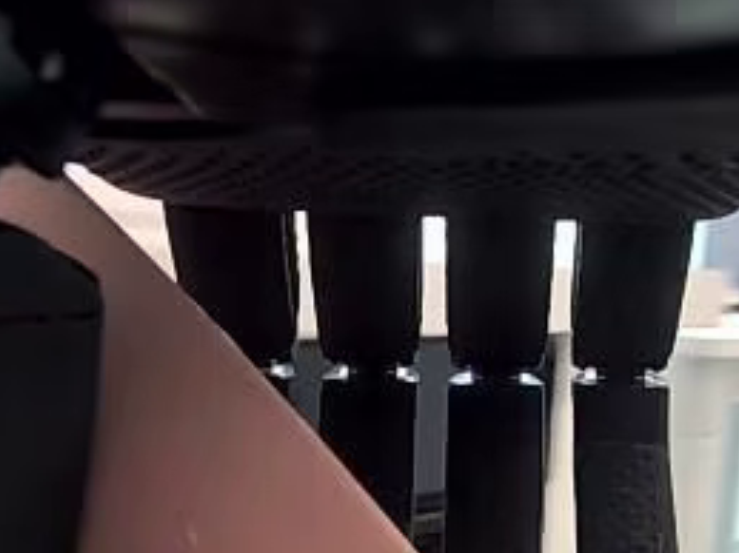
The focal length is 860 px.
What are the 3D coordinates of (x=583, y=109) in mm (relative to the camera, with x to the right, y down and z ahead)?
(17, -13, 67)

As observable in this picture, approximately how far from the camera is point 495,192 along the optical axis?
0.092 meters

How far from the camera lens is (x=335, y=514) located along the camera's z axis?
8.3cm

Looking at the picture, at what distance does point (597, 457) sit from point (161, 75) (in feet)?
0.309

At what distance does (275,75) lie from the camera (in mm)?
65

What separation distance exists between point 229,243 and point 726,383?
29.09 inches

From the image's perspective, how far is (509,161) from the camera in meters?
0.080

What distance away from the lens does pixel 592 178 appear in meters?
0.086

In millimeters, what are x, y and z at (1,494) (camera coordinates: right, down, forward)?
(-28, 17, 69)

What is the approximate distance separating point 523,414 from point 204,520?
0.063 meters

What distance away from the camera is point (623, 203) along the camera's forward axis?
95 mm

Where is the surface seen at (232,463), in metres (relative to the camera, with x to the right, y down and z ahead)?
(-0.013, 0.018, 0.082)

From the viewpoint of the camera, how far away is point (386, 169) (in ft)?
0.271

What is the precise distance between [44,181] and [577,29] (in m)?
0.044

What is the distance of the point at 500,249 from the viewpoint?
118mm

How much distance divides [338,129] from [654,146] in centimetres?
2.8

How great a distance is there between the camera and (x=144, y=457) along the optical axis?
0.265 feet
